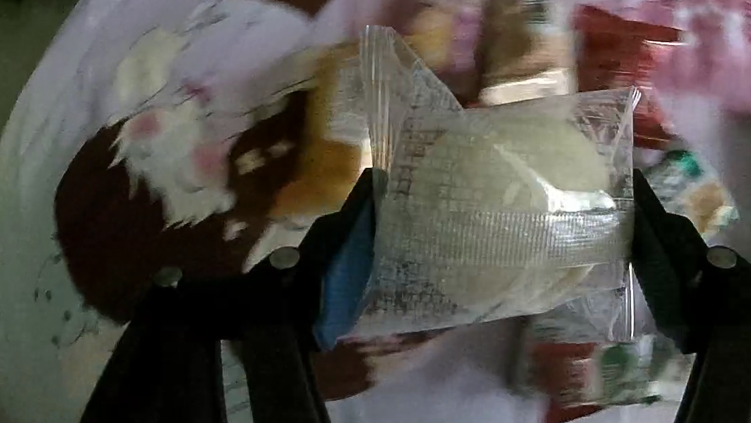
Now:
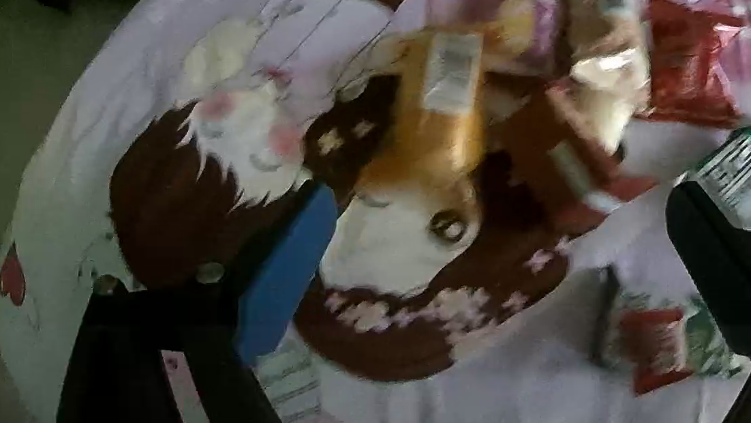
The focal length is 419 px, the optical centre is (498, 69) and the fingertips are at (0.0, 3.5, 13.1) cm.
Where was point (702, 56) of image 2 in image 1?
[632, 73]
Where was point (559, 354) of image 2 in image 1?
[476, 378]
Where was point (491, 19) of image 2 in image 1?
[407, 32]
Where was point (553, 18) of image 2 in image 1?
[473, 31]
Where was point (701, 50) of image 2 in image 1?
[632, 66]
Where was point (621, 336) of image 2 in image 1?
[534, 366]
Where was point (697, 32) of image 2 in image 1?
[629, 46]
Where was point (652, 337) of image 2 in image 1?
[563, 370]
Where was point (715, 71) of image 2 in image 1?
[645, 89]
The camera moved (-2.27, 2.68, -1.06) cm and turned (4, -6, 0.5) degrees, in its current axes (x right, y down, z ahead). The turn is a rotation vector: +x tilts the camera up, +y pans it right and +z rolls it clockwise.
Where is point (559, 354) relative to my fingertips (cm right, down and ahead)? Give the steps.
Match in image 1: (476, 378)
Lens distortion: too large to triangulate
Depth ≈ 16.5 cm
Right of the camera ≈ 2.9 cm
Down from the camera ≈ 13.6 cm
Offset = (right, down, depth) − fingertips = (2.9, 13.6, 16.5) − (0.0, 3.5, 13.1) = (2.9, 10.1, 3.4) cm
Between the fingers? no
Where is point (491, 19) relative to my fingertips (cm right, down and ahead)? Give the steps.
Match in image 1: (407, 32)
Lens distortion: small
Without the rotation = (407, 32) rotated by (-4, 6, -0.5) degrees = (452, 62)
Shift in y = 62 − 19 = 43 px
Pixels from centre = 62 − 69 = -7 px
Depth = (focal length × move down − pixels from centre × move ahead) / shift = (419 × 2.68 − (-7) × (-1.06)) / 43 = (1122.92 − 7.42) / 43 = 1115.5 / 43 = 25.9 cm
Right of the camera = (x − centre x) × depth / focal length = (491 − 498) × 25.9 / 419 = -0.4 cm
Down from the camera = (y − centre y) × depth / focal length = (19 − 69) × 25.9 / 419 = -3.1 cm
Offset = (right, down, depth) − fingertips = (-0.4, -3.1, 25.9) − (0.0, 3.5, 13.1) = (-0.4, -6.6, 12.8) cm
Between the fingers? no
